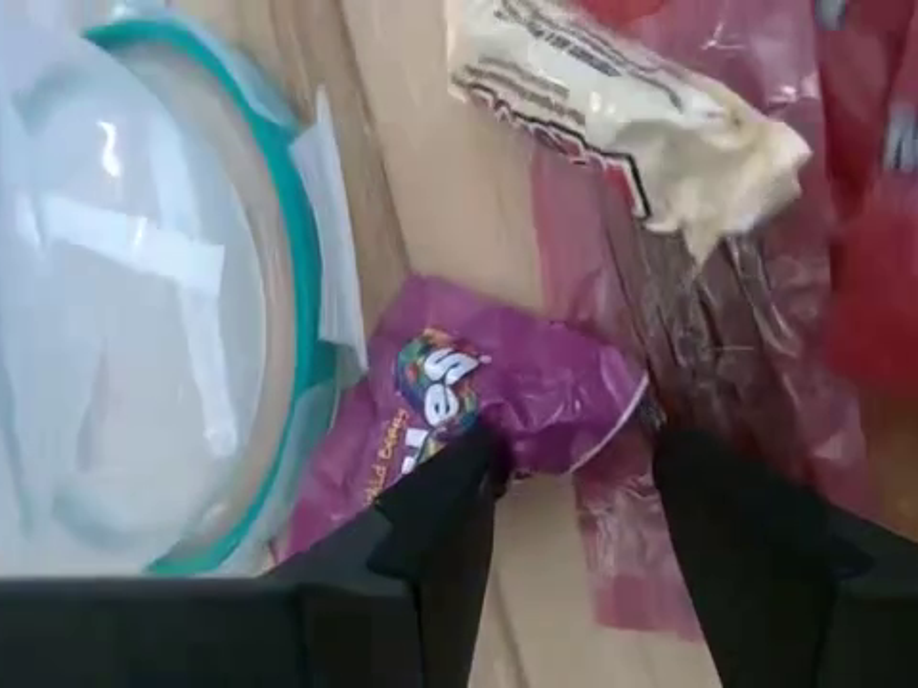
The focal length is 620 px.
> what's the in-plane offset to the purple packet located at (488, 394) from the tool tip's line
1.8 centimetres left, 0.5 centimetres up.
> How far does the hand have to reach forward to get level with the purple packet located at (488, 394)?
Roughly 1.5 centimetres.
